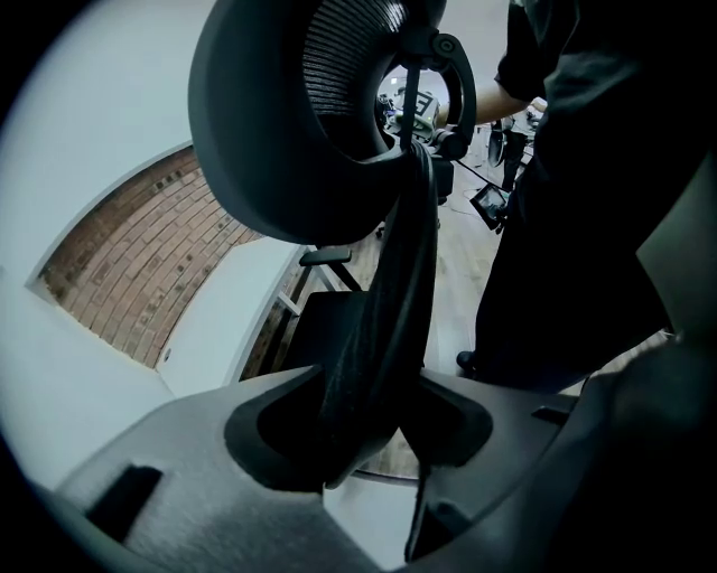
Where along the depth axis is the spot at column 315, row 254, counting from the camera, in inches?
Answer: 30.5 inches
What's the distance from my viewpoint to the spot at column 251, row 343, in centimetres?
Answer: 45.7 centimetres
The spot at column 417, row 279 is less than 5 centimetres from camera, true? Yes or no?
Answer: No
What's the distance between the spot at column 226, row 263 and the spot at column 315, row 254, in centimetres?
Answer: 52.9 centimetres
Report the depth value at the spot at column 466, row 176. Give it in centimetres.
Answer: 233.4 centimetres
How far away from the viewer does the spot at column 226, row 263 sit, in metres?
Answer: 0.794 metres
